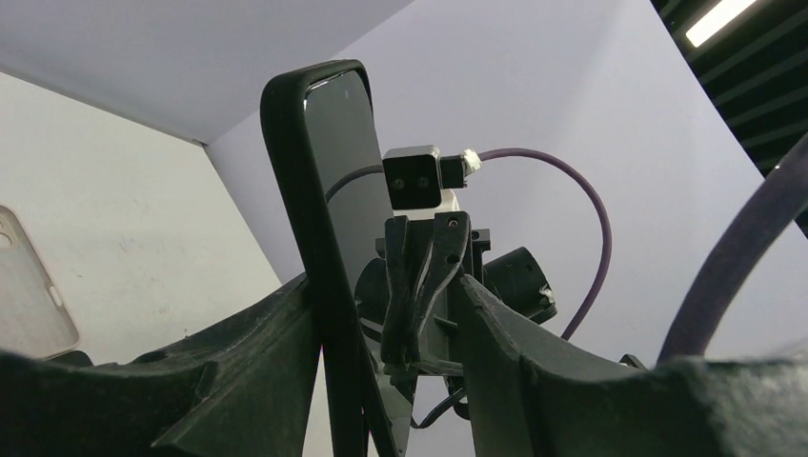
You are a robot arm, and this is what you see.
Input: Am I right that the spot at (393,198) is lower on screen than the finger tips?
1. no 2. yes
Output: 1
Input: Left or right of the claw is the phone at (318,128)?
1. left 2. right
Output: 1
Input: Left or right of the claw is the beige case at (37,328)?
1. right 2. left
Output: 2
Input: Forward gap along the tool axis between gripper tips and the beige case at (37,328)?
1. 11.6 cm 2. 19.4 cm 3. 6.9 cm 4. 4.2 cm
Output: 3
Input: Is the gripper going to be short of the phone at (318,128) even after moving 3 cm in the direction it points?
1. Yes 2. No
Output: 2
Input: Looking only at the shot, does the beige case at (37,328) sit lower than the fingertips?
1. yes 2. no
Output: 1
